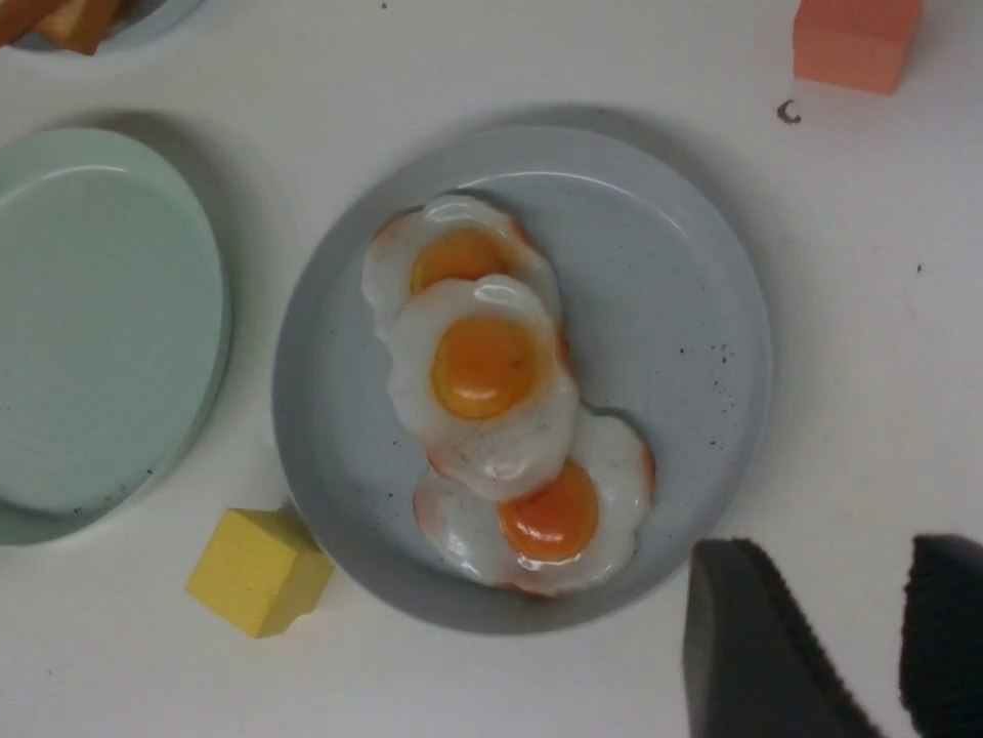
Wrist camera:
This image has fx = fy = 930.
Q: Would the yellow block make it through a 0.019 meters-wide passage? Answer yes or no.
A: No.
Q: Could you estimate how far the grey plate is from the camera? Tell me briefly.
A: I'd estimate 0.331 meters.
